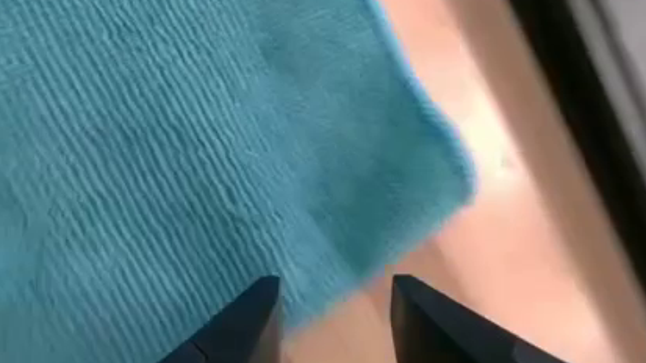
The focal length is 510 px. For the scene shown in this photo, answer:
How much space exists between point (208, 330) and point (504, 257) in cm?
11.0

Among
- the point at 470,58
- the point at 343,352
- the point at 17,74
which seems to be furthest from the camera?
the point at 470,58

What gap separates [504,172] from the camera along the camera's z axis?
0.16 m

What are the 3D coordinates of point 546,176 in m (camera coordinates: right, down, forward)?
(0.072, -0.002, 0.169)

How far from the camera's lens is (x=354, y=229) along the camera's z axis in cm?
13.0

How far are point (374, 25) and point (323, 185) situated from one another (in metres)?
0.04

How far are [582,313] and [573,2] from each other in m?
0.10

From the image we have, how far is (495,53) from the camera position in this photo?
166 mm

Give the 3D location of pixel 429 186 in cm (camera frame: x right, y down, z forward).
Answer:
(2.9, 0.2, 14.0)

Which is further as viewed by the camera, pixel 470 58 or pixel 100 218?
pixel 470 58

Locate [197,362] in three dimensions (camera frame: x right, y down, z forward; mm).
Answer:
(-16, 24, 65)

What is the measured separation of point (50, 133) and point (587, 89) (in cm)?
15.8

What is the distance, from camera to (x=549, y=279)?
0.16 m

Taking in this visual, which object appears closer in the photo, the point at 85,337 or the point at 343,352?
the point at 85,337

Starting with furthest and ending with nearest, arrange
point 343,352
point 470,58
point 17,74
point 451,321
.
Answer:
point 470,58 → point 343,352 → point 17,74 → point 451,321

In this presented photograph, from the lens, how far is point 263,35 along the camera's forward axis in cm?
12.6

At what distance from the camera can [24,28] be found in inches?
4.07

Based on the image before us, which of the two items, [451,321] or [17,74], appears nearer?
[451,321]

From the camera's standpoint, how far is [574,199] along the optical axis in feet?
0.57

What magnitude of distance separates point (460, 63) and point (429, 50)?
1.2cm

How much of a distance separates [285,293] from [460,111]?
0.08 m

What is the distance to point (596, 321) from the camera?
0.561 ft

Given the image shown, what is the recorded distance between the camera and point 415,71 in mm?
151
